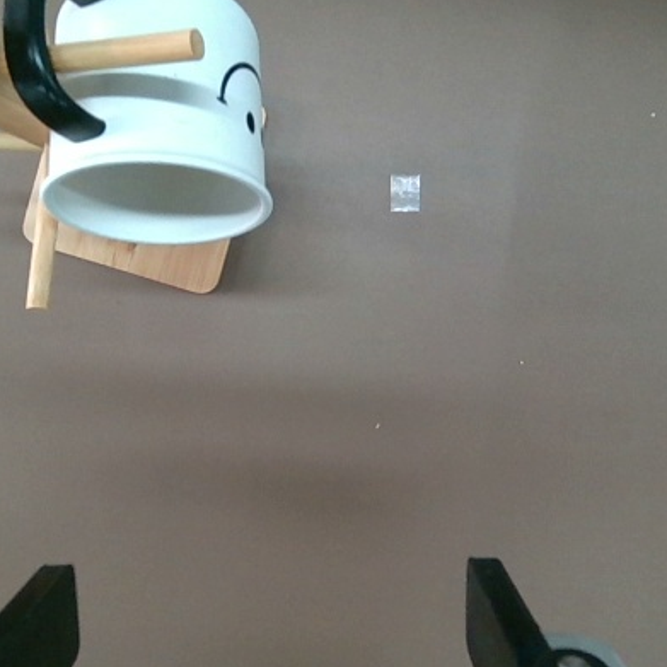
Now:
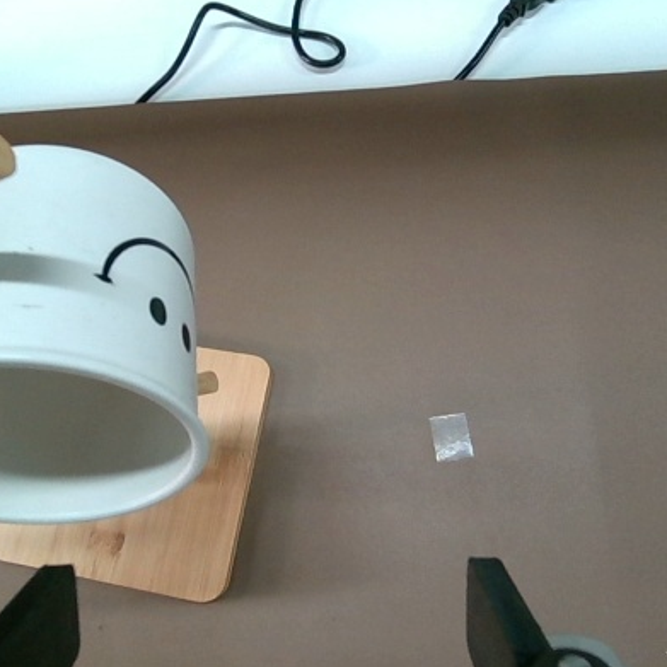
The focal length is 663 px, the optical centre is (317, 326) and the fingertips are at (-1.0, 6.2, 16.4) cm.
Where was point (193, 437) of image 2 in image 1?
[262, 207]
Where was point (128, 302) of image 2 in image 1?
[236, 119]
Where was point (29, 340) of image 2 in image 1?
[185, 148]
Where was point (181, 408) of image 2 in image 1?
[263, 191]
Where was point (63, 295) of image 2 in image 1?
[200, 114]
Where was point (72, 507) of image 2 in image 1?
[160, 233]
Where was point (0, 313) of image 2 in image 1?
[165, 125]
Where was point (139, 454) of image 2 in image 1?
[209, 206]
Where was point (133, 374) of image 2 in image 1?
[242, 172]
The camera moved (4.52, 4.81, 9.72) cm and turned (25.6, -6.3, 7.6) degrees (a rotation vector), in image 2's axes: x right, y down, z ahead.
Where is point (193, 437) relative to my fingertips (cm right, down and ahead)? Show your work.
Match in image 1: (262, 207)
Lens distortion: small
Without the rotation = (262, 207) rotated by (-25.6, 6.3, -7.6) degrees = (340, 512)
Shift in x = 340 - 193 = 147 px
Pixels from centre = 340 - 317 = 23 px
Depth = (focal length * move right - pixels from centre * move ahead) / shift = (663 * 4.52 - 23 * 9.72) / 147 = (2996.76 - 223.56) / 147 = 2773.2 / 147 = 18.9 cm
Right of the camera = (x - centre x) * depth / focal length = (193 - 317) * 18.9 / 663 = -3.5 cm
Down from the camera = (y - centre y) * depth / focal length = (437 - 326) * 18.9 / 663 = 3.2 cm
Offset = (right, down, depth) - fingertips = (-3.5, 3.2, 18.9) - (-1.0, 6.2, 16.4) = (-2.5, -3.0, 2.5) cm
If I closed now, would that point be between the fingertips? no
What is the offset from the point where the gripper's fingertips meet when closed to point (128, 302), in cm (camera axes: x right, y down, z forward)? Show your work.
Match in image 1: (236, 119)
Lens distortion: small
Without the rotation = (236, 119) rotated by (-25.6, 6.3, -7.6) degrees = (306, 429)
Shift in x = 306 - 128 = 178 px
Pixels from centre = 306 - 317 = -11 px
Depth = (focal length * move right - pixels from centre * move ahead) / shift = (663 * 4.52 - (-11) * 9.72) / 178 = (2996.76 - (-106.92)) / 178 = 3103.68 / 178 = 17.4 cm
Right of the camera = (x - centre x) * depth / focal length = (128 - 317) * 17.4 / 663 = -5.0 cm
Down from the camera = (y - centre y) * depth / focal length = (302 - 326) * 17.4 / 663 = -0.6 cm
Offset = (right, down, depth) - fingertips = (-5.0, -0.6, 17.4) - (-1.0, 6.2, 16.4) = (-4.0, -6.8, 1.0) cm
If I closed now, would that point be between the fingertips? no
